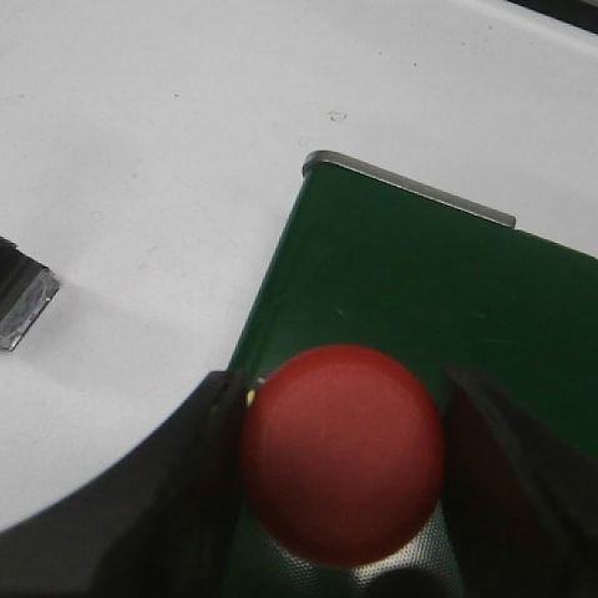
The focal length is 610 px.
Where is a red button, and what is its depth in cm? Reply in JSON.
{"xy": [344, 449], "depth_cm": 10.4}
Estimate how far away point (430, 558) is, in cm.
18.2
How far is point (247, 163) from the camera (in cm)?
30.2
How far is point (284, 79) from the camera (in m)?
0.323
